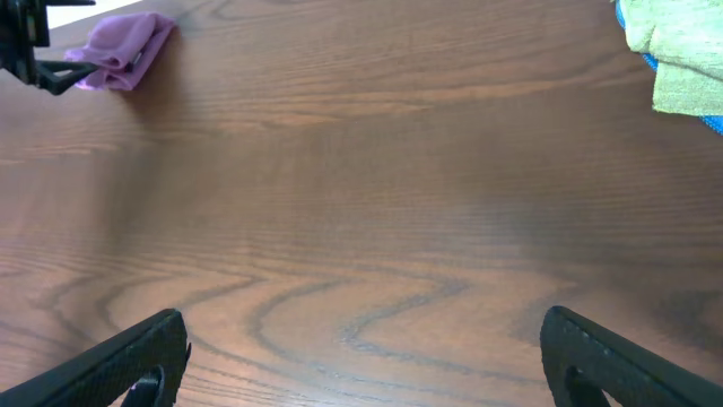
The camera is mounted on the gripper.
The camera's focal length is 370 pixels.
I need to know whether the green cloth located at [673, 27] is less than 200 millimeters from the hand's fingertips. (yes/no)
no
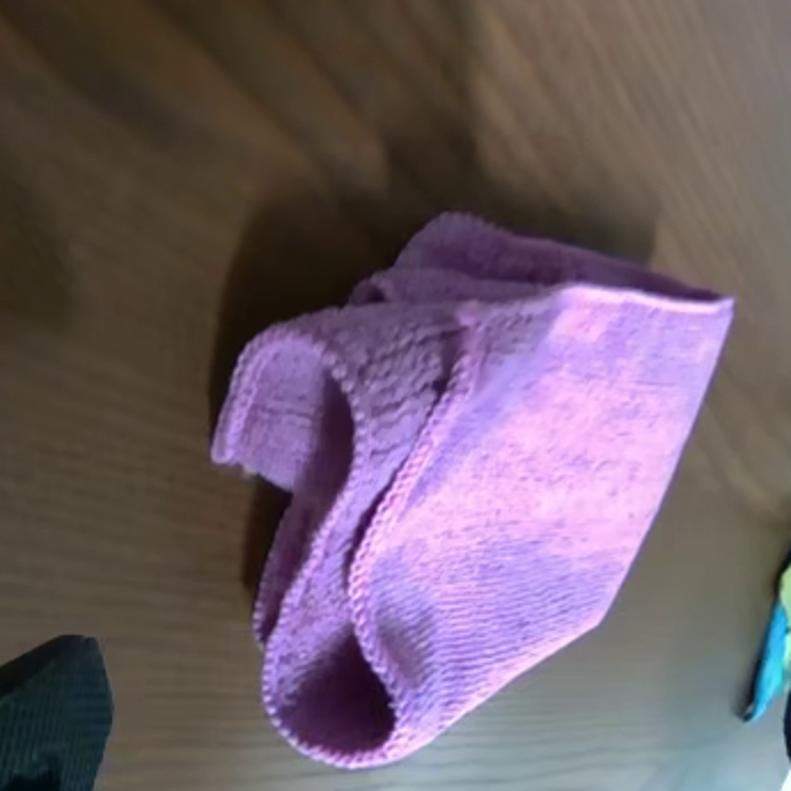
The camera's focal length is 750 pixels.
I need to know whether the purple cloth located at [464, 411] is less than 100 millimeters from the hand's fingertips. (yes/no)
yes
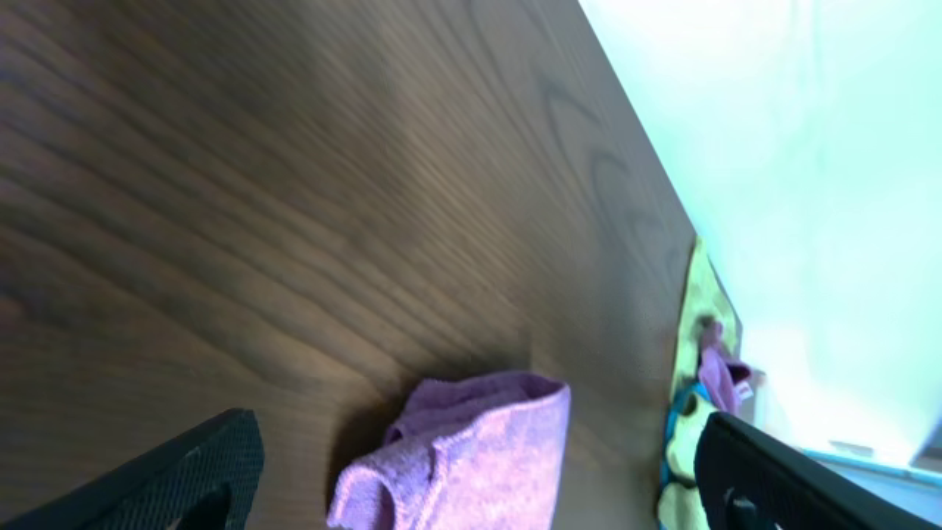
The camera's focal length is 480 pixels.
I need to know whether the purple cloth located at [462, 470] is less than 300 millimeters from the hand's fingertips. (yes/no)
yes
